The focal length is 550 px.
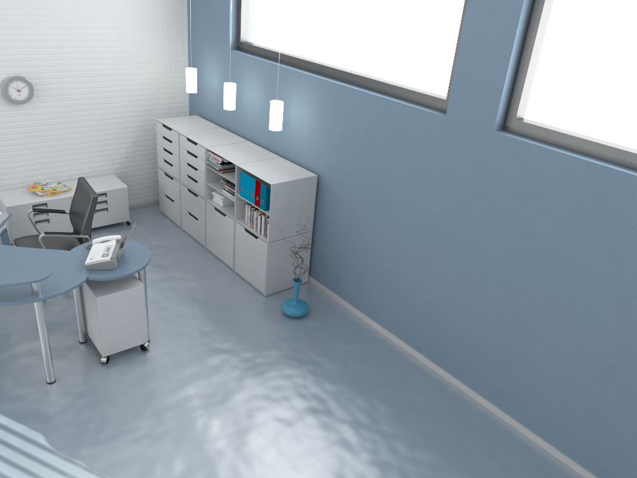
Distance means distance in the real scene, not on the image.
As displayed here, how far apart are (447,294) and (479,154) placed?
112 centimetres

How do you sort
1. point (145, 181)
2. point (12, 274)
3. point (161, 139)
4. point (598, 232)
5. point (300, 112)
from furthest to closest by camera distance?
point (145, 181), point (161, 139), point (300, 112), point (12, 274), point (598, 232)

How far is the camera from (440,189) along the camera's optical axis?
407 cm

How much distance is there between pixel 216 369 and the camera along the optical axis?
14.1 ft

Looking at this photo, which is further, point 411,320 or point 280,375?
point 411,320

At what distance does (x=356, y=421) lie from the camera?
3.92 m

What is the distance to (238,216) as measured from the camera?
541 centimetres

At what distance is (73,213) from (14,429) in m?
2.09

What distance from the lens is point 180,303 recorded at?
505cm

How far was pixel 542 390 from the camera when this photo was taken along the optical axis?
3770 mm

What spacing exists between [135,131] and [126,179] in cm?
60

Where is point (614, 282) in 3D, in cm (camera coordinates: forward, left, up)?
(323, -173, -25)

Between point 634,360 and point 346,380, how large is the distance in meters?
2.00

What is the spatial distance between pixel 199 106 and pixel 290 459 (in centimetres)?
442

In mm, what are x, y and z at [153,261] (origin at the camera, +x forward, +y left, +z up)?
(5689, 1697, -234)

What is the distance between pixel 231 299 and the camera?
5.18 m

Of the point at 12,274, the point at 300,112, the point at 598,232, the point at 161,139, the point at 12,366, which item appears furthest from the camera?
the point at 161,139

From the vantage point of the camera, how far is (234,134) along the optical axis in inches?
241

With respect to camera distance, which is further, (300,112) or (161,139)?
(161,139)

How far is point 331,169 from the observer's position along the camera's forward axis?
4.97 meters

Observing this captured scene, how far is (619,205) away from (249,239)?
3.20m

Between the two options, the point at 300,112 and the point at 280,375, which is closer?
the point at 280,375

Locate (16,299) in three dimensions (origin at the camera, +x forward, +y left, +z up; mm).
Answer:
(3595, 1968, -391)
